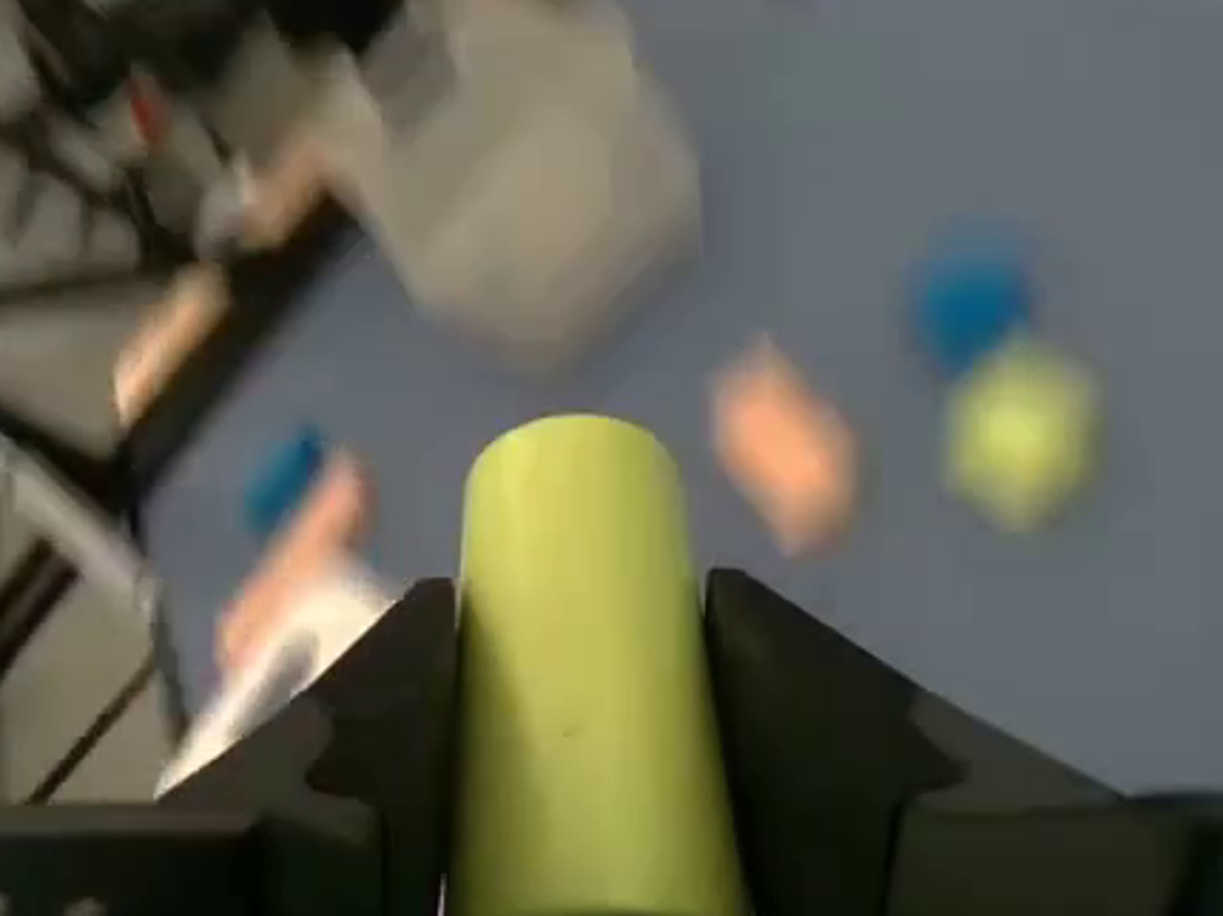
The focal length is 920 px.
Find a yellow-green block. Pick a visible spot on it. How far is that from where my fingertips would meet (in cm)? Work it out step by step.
Where the fingertips would meet: pixel (565, 613), depth ≈ 10.9 cm
Yellow-green block: pixel (595, 849), depth ≈ 7.5 cm
Ahead = object depth - fingertip depth = 7.5 - 10.9 = -3.4 cm
Right of the fingertips ≈ -0.1 cm
Down from the fingertips ≈ 1.3 cm
Distance = √(ahead² + right² + down²) = √((-3.4)² + (-0.1)² + 1.3²) = 3.6 cm
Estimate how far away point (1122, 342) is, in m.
0.272
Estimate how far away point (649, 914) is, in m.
0.072
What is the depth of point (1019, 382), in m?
0.276
